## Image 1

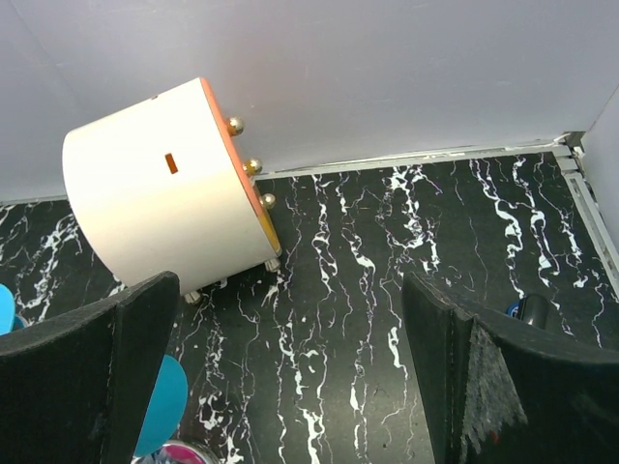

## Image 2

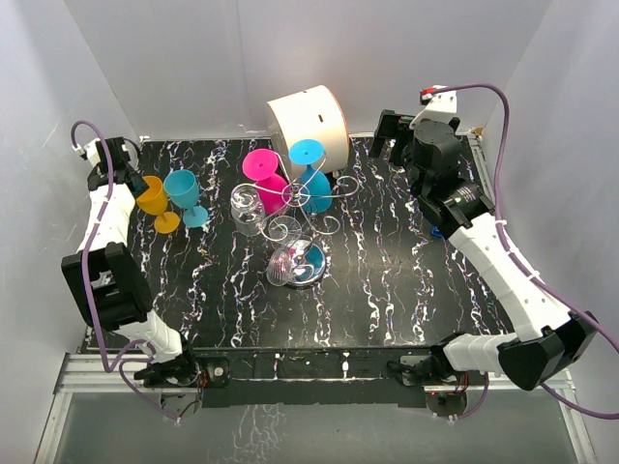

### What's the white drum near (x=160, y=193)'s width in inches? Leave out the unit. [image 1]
8.6

